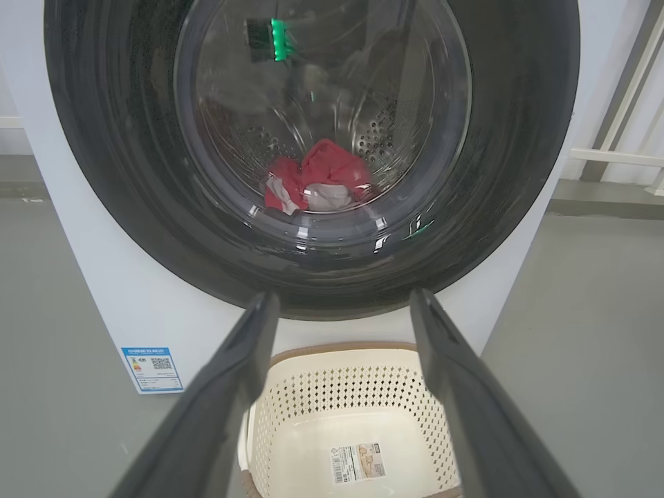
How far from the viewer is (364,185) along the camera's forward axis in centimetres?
49.2

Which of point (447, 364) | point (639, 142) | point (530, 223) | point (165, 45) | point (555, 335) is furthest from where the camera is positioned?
point (639, 142)

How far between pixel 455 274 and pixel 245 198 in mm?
286

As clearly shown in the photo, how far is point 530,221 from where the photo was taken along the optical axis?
442 mm

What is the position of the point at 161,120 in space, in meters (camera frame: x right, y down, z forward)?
(-0.169, -0.127, 0.348)

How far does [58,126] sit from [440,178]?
0.411 m

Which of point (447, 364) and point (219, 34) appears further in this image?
point (219, 34)

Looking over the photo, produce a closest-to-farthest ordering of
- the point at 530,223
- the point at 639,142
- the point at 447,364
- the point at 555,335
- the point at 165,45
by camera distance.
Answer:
the point at 447,364 < the point at 165,45 < the point at 530,223 < the point at 555,335 < the point at 639,142

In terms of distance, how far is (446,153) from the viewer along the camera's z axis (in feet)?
1.314

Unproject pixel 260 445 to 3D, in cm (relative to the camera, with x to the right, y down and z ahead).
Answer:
(-9.8, 27.1, 45.2)

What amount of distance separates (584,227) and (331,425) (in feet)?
4.260

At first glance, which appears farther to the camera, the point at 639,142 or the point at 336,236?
the point at 639,142

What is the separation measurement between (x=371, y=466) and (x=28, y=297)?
85.7 centimetres

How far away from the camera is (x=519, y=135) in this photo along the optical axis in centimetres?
33.9

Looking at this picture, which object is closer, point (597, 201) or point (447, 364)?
point (447, 364)

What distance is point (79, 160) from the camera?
1.086 ft

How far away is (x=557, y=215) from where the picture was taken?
1.360 meters

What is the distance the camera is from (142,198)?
0.362 meters

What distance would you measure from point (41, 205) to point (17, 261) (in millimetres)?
286

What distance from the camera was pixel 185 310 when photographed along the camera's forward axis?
1.577 feet

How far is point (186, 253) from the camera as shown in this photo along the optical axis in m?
0.397

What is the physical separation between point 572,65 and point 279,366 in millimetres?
507

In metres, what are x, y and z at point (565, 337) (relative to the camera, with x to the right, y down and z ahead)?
(0.565, 0.214, 0.757)
